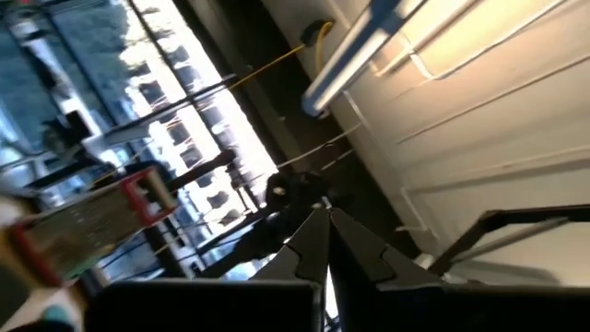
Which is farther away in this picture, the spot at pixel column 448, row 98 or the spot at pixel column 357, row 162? The spot at pixel column 357, row 162.
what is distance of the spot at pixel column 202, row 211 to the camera Approximately 3.41 meters.
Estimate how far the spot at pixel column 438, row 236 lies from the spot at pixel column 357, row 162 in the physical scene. Approximately 1.28 meters.
